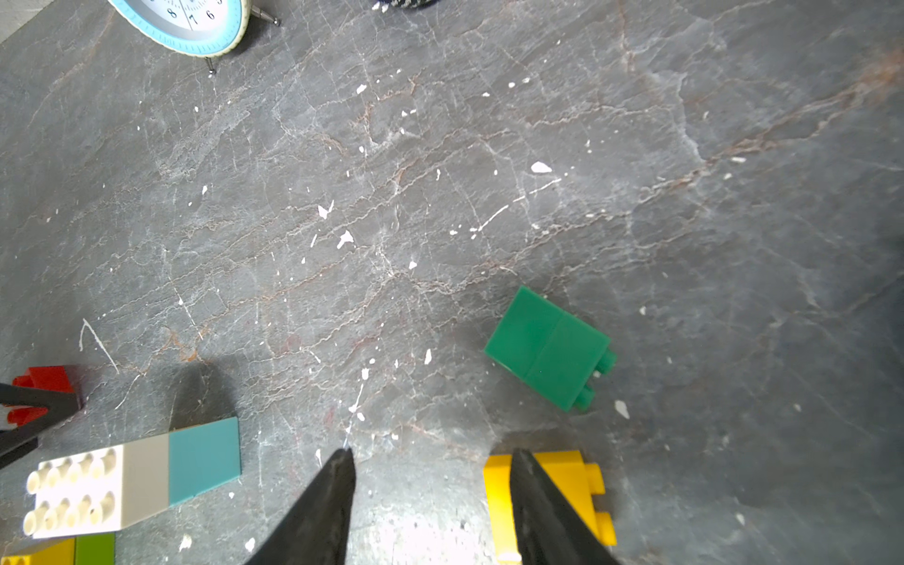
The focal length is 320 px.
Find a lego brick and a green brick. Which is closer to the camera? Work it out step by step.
Lego brick: pixel (205, 462), depth: about 17.1 cm
Green brick: pixel (541, 342), depth: about 12.6 cm
Depths: 12.6 < 17.1
Answer: green brick
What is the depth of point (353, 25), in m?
0.205
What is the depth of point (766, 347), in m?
0.115
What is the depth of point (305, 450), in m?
0.173
